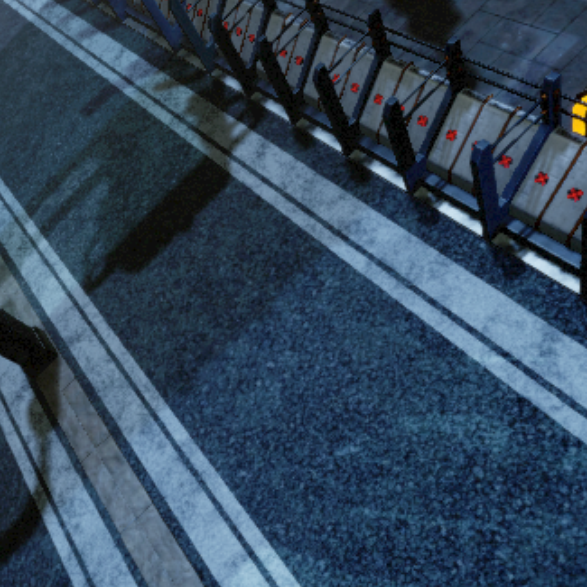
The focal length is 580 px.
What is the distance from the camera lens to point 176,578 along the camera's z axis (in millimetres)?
5767

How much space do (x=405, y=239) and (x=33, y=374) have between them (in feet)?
18.2

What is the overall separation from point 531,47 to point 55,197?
7698mm

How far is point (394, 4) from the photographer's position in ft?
30.7

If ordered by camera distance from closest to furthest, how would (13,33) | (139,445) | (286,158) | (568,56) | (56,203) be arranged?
(139,445)
(568,56)
(286,158)
(56,203)
(13,33)

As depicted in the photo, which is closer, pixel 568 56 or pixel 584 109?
pixel 584 109

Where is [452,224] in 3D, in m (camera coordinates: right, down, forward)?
(1.76, -0.70, 6.90)

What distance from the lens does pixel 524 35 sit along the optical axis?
800 centimetres

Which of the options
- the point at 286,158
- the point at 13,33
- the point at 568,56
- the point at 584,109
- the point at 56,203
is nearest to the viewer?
the point at 584,109

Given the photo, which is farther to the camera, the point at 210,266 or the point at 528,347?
the point at 210,266

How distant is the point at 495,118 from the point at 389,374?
283 cm

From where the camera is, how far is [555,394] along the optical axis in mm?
5421

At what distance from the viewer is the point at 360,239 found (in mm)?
7311

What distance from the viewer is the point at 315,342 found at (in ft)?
22.2

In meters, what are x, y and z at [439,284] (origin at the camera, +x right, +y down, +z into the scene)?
(1.57, -0.04, 6.54)

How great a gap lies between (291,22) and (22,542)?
24.6ft

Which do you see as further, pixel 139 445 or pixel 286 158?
pixel 286 158

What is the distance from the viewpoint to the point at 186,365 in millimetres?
7329

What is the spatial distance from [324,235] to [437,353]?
2.27 meters

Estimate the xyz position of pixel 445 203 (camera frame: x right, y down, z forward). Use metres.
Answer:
(1.71, -0.96, 7.06)

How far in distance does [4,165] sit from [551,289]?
34.6 ft

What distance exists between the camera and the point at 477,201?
614cm

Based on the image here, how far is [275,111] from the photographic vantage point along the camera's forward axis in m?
9.19
